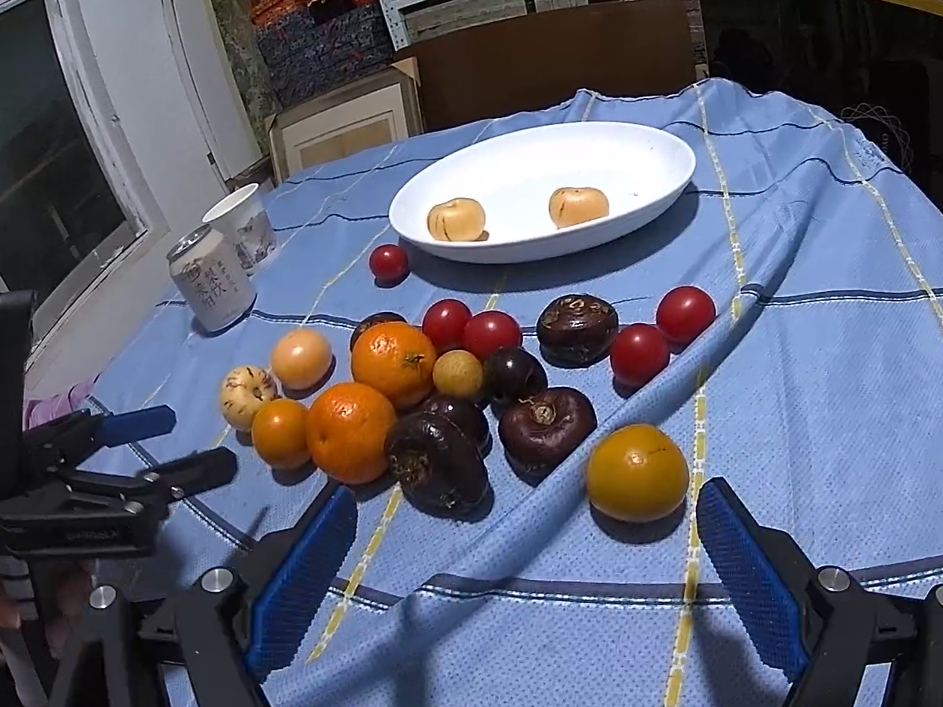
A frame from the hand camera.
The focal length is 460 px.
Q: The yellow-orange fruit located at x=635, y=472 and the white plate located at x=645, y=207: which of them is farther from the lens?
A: the white plate
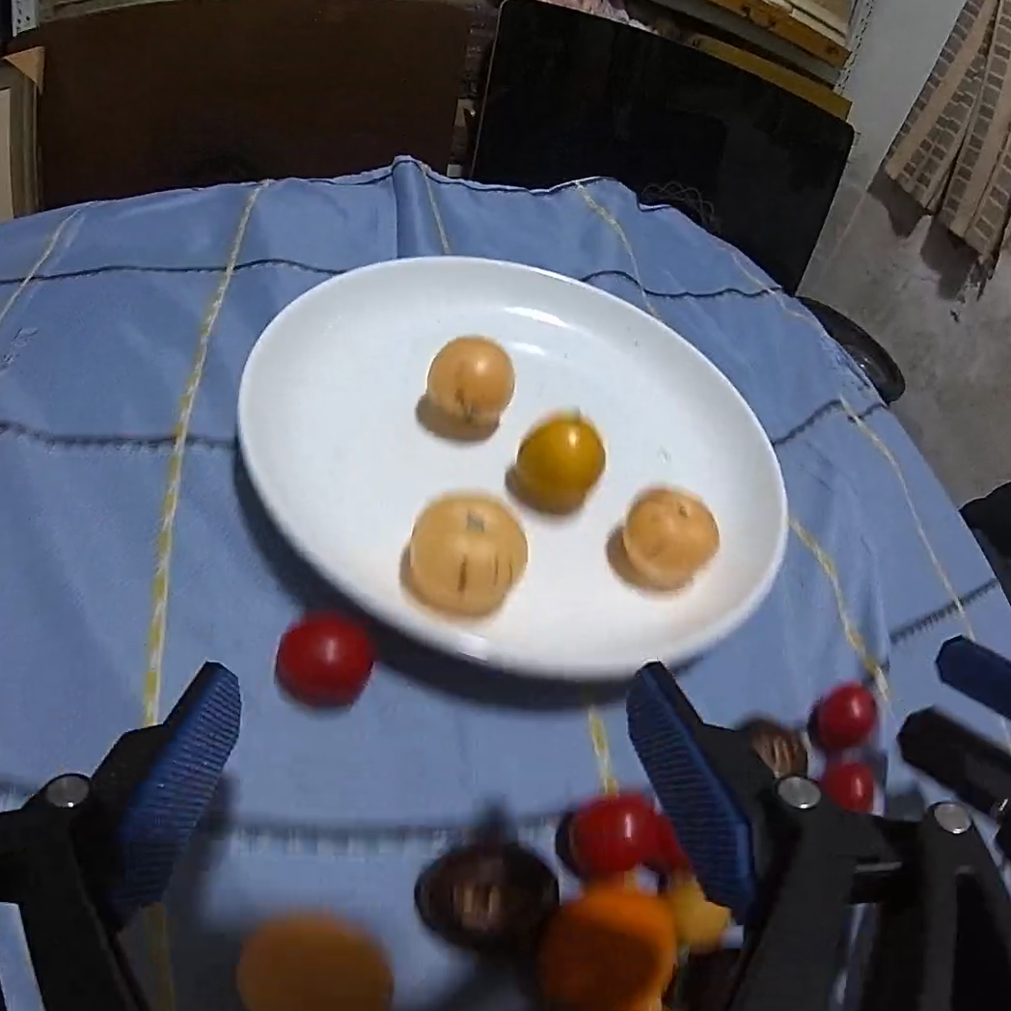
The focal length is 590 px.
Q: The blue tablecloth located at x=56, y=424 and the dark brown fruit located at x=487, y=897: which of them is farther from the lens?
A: the blue tablecloth
